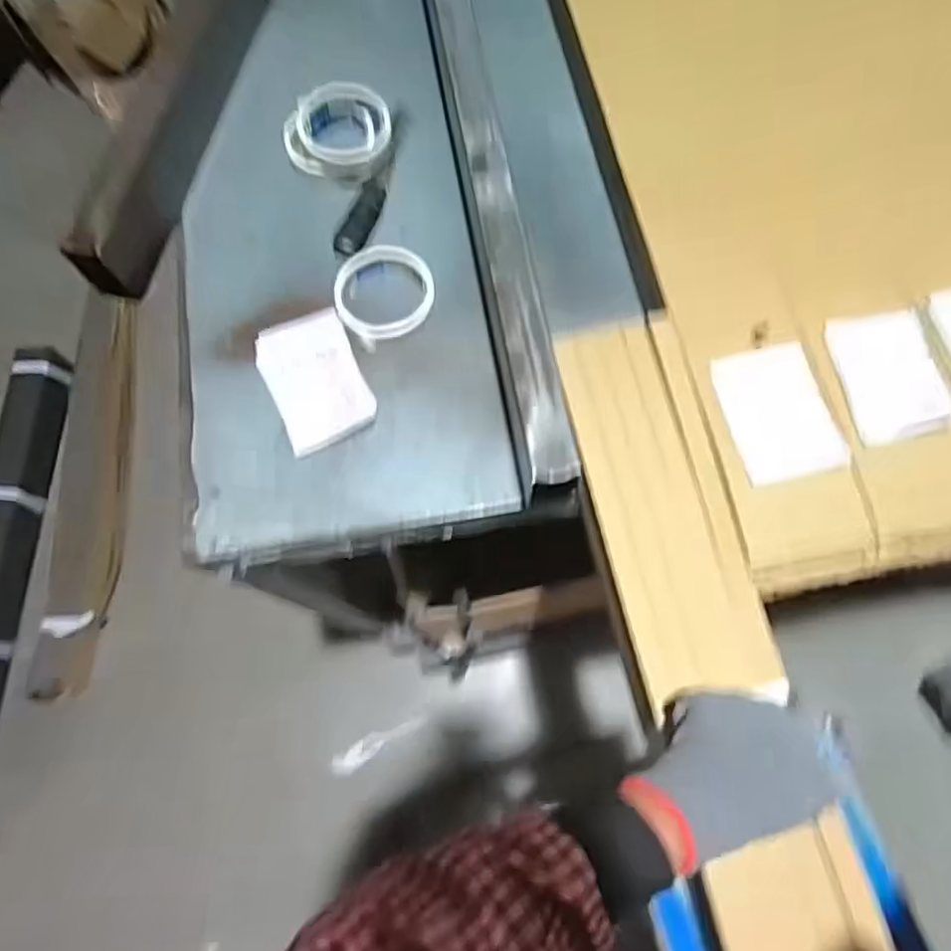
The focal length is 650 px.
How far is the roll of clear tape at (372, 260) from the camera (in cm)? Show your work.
Opposite edges: (372, 245), (372, 349)
Physical span ≈ 10.0 cm
Span in pixels = 349 - 245 = 104 px
Distance = focal length * physical span / span in pixels = 650 * 10.0 / 104 = 62.5 cm
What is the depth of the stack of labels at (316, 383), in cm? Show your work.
Opposite edges: (287, 321), (338, 441)
Physical span ≈ 12.2 cm
Span in pixels = sqrt((338 - 287)^2 + (441 - 321)^2) = 130 px
Distance = focal length * physical span / span in pixels = 650 * 12.2 / 130 = 61.0 cm
